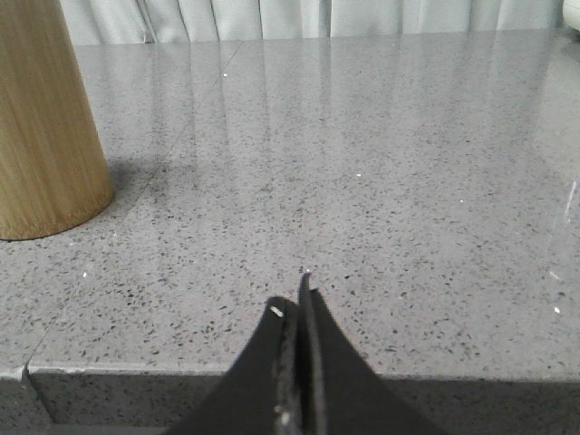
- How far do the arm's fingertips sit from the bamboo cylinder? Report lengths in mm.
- 197 millimeters
